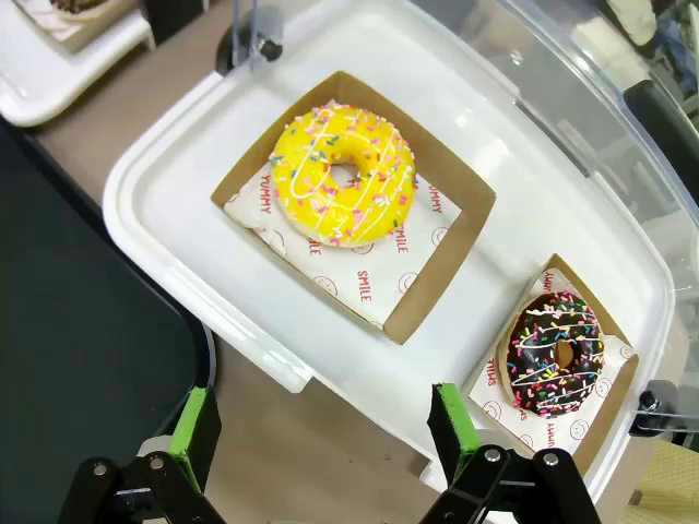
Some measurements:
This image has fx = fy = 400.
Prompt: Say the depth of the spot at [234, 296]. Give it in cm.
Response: 23.3 cm, roughly.

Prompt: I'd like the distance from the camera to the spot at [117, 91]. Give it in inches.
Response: Estimated at 9.6 in.

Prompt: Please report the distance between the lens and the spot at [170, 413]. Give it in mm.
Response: Around 221 mm.

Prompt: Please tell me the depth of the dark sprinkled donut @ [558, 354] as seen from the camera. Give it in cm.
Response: I'd estimate 24.5 cm.

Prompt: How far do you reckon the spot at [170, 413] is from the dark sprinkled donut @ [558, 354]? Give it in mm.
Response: Estimated: 262 mm.

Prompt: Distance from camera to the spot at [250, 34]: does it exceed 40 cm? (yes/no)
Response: No

